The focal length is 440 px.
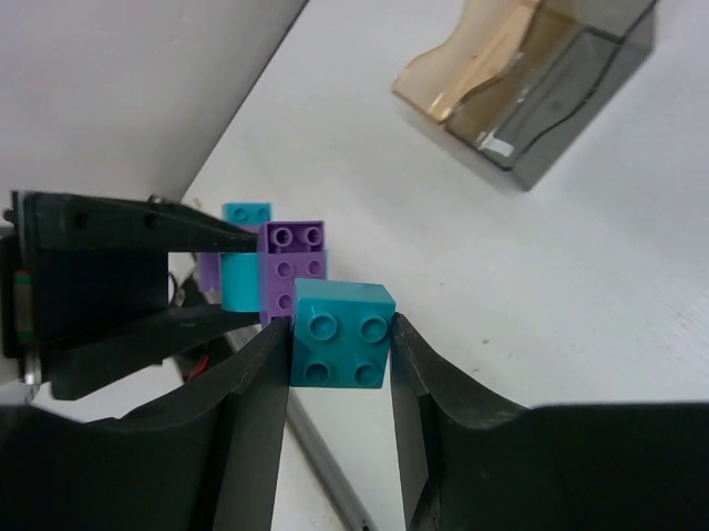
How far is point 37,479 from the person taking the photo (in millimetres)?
36

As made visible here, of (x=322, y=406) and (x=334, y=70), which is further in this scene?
(x=334, y=70)

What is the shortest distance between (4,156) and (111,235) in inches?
23.71

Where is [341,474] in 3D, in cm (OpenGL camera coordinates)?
(-1.6, -21.7, -46.0)

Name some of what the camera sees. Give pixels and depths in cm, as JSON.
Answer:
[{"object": "amber container", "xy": [471, 66], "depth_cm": 45.4}, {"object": "freed teal brick", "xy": [340, 332], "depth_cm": 13.8}]

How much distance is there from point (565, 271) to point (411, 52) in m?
0.31

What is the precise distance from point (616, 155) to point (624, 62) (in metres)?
0.07

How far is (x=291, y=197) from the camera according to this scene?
578 mm

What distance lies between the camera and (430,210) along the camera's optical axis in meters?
0.45

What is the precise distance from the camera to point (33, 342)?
171mm

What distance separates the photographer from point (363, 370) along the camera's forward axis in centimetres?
14.2

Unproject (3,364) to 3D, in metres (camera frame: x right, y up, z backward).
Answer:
(-0.135, -0.037, -0.165)

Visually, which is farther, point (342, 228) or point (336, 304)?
point (342, 228)

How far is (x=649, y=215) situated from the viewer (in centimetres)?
33.8

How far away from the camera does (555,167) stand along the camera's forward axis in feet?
1.27

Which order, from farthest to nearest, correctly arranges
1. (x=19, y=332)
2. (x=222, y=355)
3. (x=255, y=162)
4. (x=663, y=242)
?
(x=255, y=162) → (x=222, y=355) → (x=663, y=242) → (x=19, y=332)

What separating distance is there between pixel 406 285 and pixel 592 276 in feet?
0.57

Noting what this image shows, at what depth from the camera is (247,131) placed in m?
0.66
